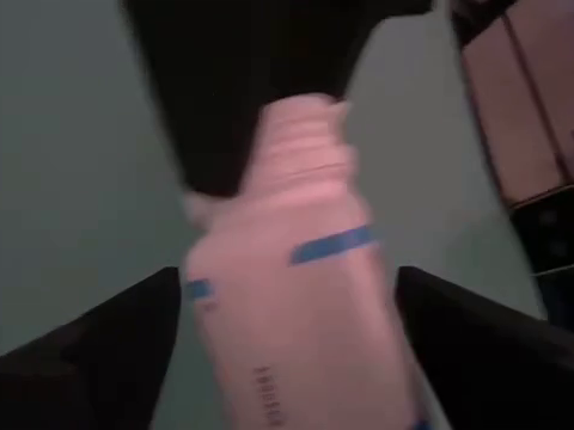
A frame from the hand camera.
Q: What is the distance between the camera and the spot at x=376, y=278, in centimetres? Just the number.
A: 6.2
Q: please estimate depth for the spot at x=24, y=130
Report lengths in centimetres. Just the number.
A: 14.5
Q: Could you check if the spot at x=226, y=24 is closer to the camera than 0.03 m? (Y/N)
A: N.
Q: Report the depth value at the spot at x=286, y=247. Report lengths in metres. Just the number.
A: 0.062
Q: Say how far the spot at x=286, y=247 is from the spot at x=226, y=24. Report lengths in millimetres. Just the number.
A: 36
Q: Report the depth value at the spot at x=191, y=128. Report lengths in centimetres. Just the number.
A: 6.9
